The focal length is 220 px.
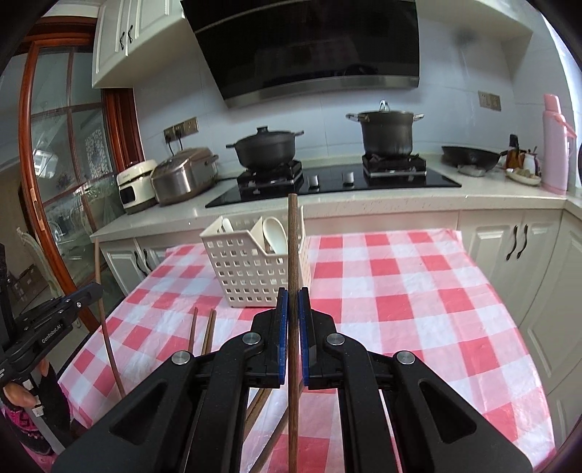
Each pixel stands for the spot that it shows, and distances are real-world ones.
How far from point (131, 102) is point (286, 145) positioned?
1.23 metres

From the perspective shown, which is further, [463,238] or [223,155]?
[223,155]

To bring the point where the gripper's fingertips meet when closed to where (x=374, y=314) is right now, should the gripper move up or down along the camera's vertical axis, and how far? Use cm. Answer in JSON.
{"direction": "down", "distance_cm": 7.6}

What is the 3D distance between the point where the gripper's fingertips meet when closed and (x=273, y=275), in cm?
20.3

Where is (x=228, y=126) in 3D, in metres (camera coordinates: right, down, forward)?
(-0.337, -0.601, 1.041)

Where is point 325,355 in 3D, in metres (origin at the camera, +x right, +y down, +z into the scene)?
(0.012, 0.042, 0.075)

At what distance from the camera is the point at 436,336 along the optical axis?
0.24 m

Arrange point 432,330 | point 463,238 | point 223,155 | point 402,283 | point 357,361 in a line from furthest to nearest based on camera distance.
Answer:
1. point 223,155
2. point 463,238
3. point 402,283
4. point 432,330
5. point 357,361

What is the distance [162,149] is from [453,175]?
152.6cm

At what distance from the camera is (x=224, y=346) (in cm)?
7.3

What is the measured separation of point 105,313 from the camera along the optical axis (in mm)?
1299

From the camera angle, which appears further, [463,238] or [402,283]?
[463,238]

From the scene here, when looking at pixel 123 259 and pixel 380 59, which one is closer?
pixel 380 59

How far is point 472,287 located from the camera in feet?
0.97

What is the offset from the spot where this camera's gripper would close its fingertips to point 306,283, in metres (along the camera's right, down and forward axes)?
(0.021, 0.032, 0.227)

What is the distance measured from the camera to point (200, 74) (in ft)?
2.97

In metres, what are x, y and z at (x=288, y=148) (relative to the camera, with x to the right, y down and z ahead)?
(-0.014, -0.330, 0.756)

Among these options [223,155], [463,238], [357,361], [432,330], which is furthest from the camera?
[223,155]

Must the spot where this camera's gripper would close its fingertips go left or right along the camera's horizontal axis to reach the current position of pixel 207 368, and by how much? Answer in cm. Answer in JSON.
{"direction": "left", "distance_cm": 3.2}

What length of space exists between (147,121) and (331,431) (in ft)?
5.39

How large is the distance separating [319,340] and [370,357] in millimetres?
22

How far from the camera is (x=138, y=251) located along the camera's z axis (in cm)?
76.8

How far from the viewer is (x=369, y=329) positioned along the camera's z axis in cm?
28.9

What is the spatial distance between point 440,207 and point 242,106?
100.2 centimetres

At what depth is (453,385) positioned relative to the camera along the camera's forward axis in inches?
6.71

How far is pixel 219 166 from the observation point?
1152 mm

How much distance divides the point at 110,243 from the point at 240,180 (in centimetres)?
71.6
